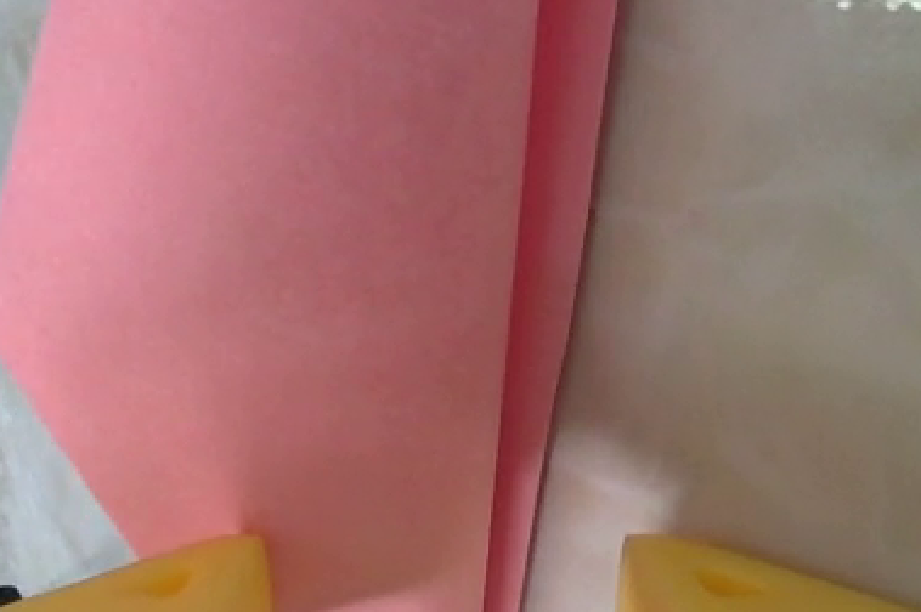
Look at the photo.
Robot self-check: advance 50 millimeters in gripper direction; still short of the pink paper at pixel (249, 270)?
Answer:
No.
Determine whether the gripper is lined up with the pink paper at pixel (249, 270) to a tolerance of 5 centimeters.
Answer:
Yes.
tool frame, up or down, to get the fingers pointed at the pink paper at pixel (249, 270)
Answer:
Up.
